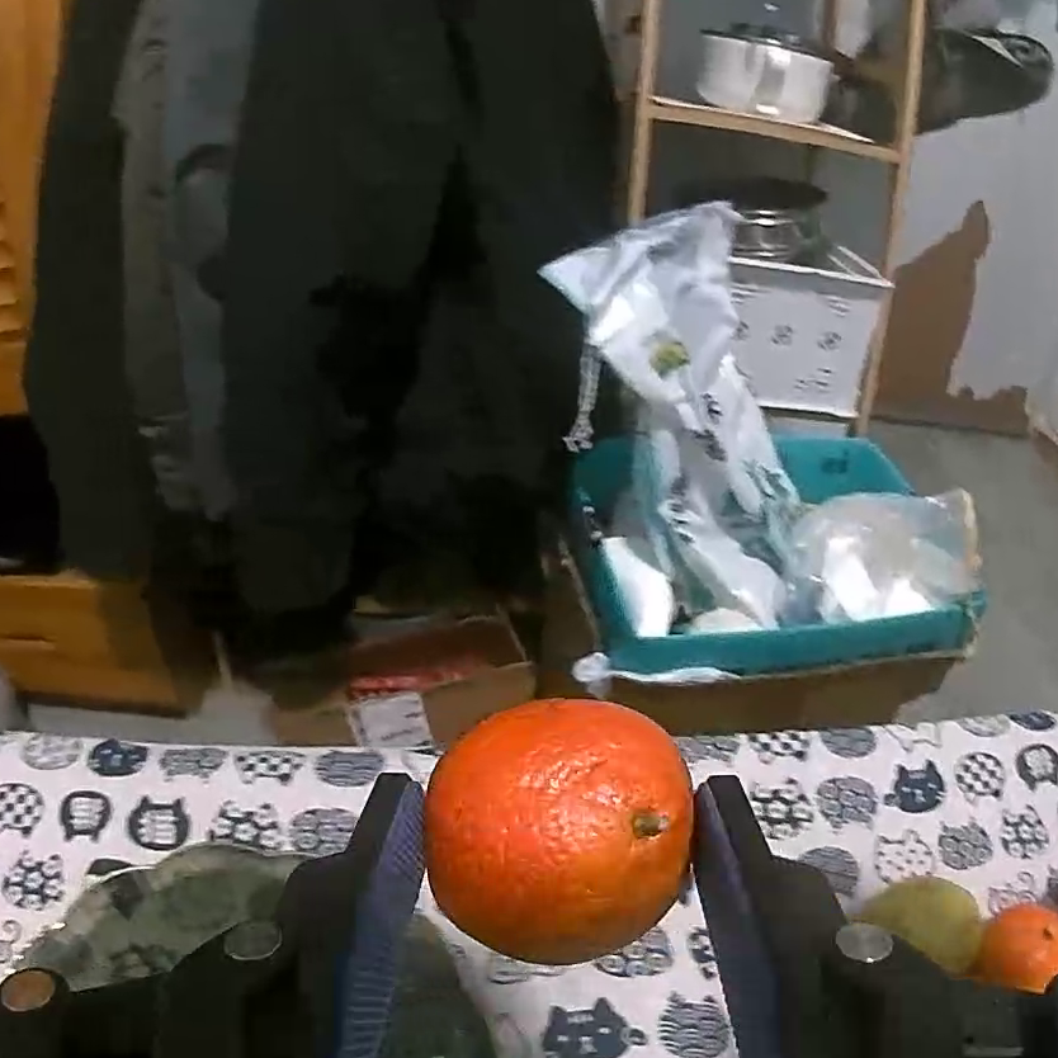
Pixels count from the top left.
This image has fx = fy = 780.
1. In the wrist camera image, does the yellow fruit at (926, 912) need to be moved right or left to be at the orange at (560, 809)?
Left
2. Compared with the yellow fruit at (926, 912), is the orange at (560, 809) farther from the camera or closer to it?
Closer
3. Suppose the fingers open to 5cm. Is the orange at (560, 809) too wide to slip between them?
Nope
